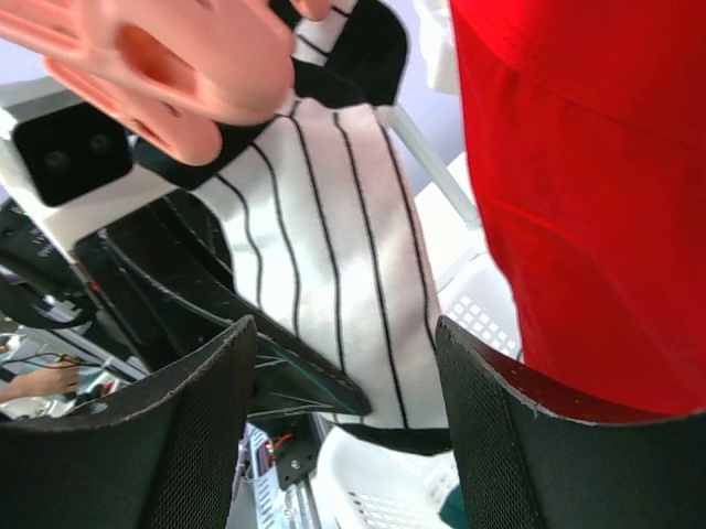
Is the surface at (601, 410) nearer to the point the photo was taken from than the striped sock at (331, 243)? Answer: Yes
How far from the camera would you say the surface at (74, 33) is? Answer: ~4.2 inches
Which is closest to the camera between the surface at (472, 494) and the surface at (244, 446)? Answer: The surface at (472, 494)
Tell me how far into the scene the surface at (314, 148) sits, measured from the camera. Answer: ~5.5 inches
